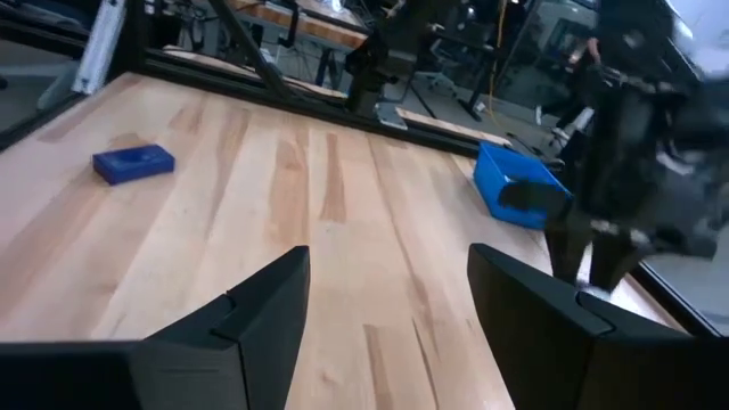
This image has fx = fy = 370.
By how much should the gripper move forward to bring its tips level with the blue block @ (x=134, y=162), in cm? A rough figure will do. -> approx. 24 cm
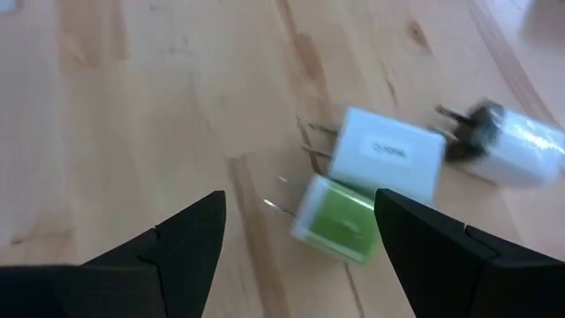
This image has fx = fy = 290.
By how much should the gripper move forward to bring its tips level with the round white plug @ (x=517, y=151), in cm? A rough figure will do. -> approx. 2 cm
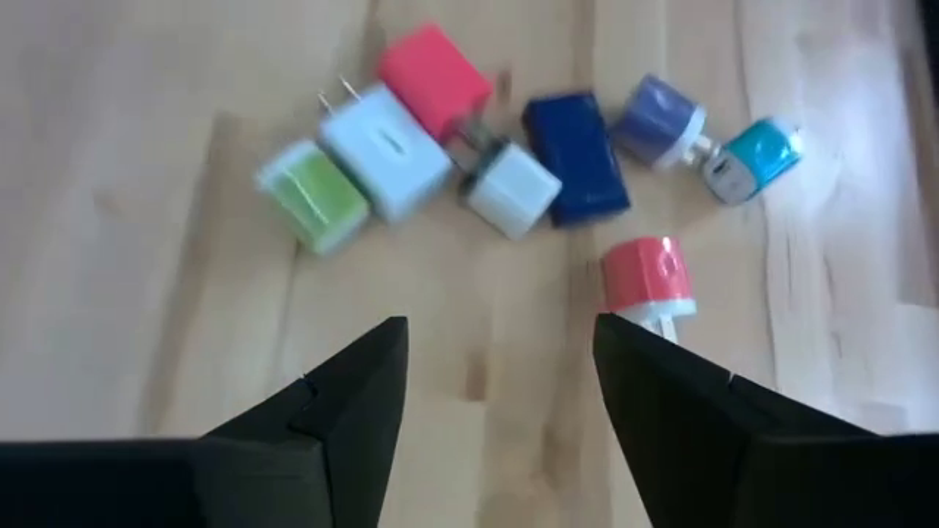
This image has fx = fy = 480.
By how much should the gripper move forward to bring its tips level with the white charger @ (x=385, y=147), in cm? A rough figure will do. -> approx. 10 cm
